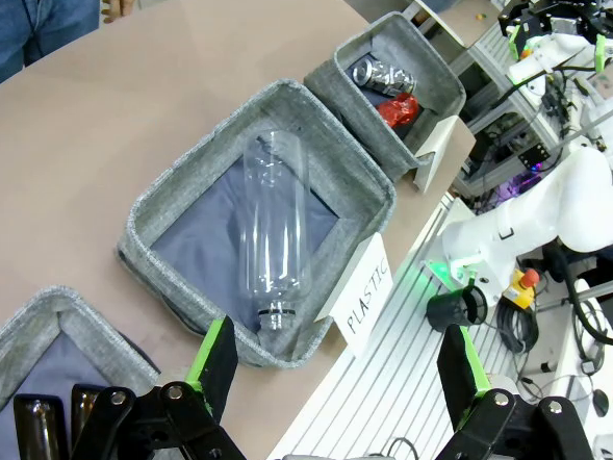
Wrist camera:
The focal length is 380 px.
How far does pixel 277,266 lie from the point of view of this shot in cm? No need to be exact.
47
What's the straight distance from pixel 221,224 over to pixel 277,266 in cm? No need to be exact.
9
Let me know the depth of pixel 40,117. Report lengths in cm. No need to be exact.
39
